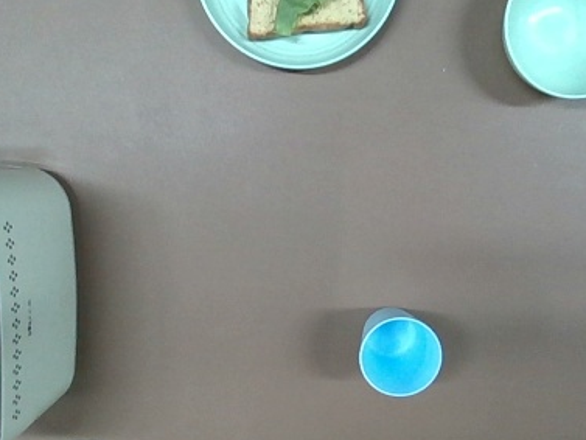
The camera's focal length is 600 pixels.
The photo places the point at (317, 333) at a depth of 25.2 in.
Measured from the camera, the point at (282, 322) is 25.2 in away.
The distance from the camera to the point at (167, 192) is 24.9 in.
